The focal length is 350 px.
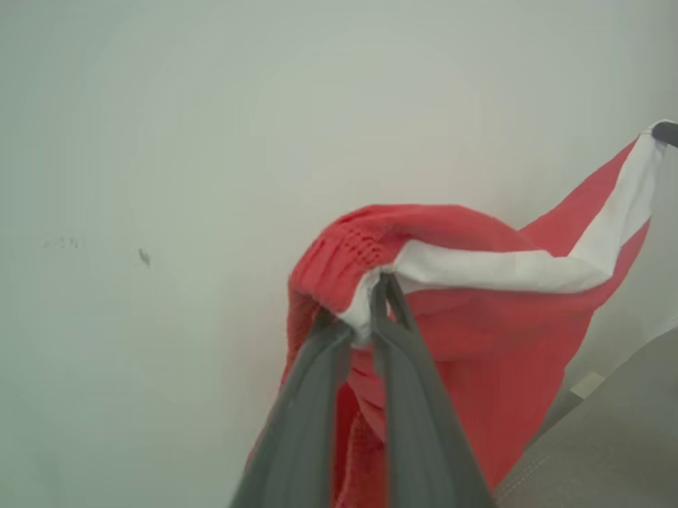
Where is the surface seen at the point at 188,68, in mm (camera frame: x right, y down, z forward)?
(-82, -101, 192)

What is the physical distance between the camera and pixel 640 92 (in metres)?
0.442

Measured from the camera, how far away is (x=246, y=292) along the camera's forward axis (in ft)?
0.789

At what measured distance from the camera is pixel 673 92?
496 millimetres

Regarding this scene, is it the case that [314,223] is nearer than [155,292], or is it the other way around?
[155,292]

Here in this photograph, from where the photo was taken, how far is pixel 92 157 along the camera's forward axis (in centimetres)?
18.1

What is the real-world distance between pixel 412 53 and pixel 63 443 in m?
0.352

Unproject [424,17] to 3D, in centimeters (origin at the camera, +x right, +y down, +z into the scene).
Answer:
(6.4, -17.6, 25.4)

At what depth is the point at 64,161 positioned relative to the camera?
0.176 meters

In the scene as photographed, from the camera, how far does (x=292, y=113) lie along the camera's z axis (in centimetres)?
22.6

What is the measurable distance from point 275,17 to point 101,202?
14.4 centimetres

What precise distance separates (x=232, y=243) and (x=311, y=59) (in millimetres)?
129

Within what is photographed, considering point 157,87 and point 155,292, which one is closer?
point 157,87

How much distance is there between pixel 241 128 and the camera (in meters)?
0.214

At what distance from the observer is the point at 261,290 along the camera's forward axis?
9.68 inches

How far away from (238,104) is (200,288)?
0.116m

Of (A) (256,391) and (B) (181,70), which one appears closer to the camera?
(B) (181,70)

